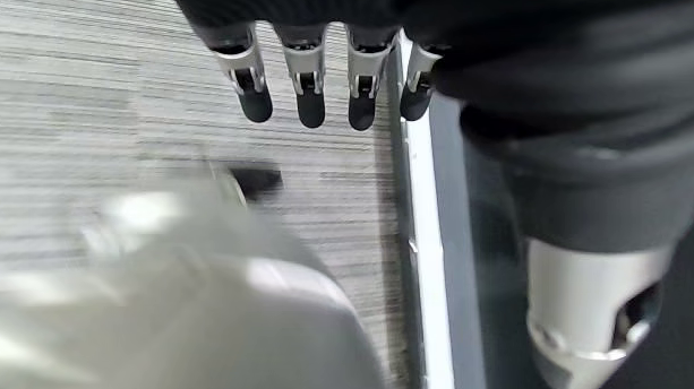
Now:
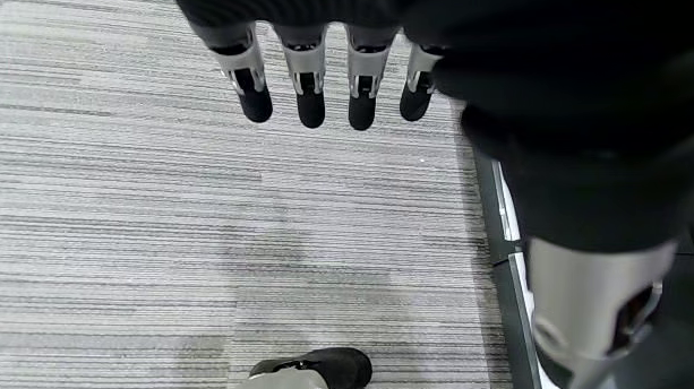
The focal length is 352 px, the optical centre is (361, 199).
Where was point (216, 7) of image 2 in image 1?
on the gripper
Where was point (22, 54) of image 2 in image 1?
out of view
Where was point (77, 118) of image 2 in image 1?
out of view
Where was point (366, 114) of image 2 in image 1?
on the gripper
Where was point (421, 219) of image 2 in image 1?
hidden
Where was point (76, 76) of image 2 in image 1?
out of view
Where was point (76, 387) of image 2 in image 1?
out of view
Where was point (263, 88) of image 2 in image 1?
on the gripper
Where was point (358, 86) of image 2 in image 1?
on the gripper
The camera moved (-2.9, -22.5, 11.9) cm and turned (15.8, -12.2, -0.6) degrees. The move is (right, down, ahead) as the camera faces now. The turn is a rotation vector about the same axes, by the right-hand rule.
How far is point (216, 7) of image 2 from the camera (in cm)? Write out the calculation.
Match in image 1: it moves with the camera, so can't triangulate
Depth ≈ 7.5 cm
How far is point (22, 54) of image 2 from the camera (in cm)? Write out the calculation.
Match in image 1: out of view, so can't triangulate
Depth ≈ 67.2 cm
